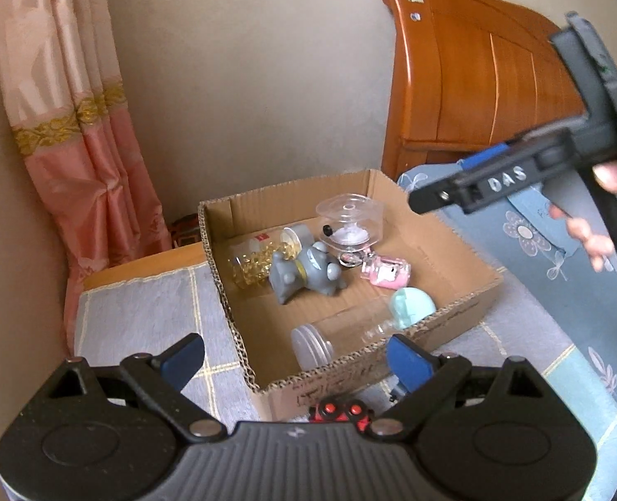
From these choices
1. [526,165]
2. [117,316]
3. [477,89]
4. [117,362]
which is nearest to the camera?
[526,165]

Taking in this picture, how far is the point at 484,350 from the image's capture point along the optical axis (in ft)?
0.927

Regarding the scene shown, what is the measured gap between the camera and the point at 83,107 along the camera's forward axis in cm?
36.6

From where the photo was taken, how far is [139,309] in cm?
30.7

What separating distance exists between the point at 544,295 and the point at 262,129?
83.0 centimetres

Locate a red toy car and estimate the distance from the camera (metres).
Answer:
(337, 412), 0.212 metres

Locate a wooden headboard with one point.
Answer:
(486,91)

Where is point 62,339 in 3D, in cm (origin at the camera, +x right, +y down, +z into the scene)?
(-50.5, 17.8, 46.1)

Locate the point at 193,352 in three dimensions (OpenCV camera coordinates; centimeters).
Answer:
(-5.0, 4.4, 12.1)

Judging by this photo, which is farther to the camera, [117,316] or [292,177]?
[292,177]

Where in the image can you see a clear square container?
[349, 223]

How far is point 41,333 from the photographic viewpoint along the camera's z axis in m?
0.393

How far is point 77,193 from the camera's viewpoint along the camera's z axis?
0.459 meters

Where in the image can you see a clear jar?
(332, 338)

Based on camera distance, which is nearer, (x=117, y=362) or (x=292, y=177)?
(x=117, y=362)

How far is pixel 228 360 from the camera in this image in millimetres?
274

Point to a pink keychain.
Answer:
(384, 271)

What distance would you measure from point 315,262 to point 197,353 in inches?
7.09

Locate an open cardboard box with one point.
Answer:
[456,314]

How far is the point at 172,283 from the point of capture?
33.8 cm

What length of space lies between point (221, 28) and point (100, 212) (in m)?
0.542

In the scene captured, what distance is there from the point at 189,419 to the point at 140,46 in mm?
853

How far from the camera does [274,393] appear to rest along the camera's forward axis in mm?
179
